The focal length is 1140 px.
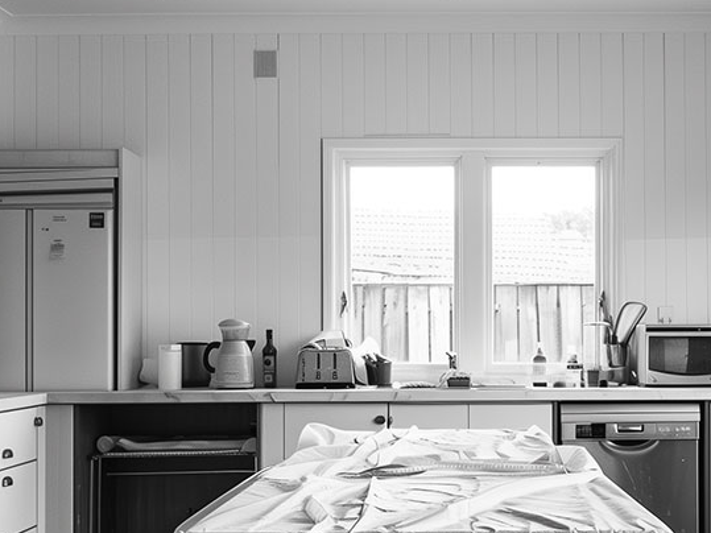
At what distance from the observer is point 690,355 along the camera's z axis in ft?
16.7

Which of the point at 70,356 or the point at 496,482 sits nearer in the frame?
the point at 496,482

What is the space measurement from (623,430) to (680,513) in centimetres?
45

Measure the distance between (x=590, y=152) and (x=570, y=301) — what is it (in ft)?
2.46

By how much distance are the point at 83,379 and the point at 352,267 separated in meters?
1.40

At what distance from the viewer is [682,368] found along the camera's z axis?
5.07 m

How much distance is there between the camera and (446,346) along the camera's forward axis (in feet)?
18.6

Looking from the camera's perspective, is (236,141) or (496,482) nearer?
(496,482)

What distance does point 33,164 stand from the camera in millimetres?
5412

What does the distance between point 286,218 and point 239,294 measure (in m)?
0.44

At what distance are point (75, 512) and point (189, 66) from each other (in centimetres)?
222

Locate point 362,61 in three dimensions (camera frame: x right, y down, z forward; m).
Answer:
(0.04, -1.01, 5.73)

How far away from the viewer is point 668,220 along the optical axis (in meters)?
5.52

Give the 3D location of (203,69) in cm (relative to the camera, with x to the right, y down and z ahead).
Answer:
(-74, -97, 579)

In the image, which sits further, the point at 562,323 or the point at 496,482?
the point at 562,323

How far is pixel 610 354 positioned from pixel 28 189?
2798mm

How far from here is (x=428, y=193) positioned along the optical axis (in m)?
5.76

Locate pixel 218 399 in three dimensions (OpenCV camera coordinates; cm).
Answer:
(-60, 59, 511)

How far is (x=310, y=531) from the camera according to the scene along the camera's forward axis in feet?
6.68

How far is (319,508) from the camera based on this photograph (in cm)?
220

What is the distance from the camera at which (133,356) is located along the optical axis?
220 inches
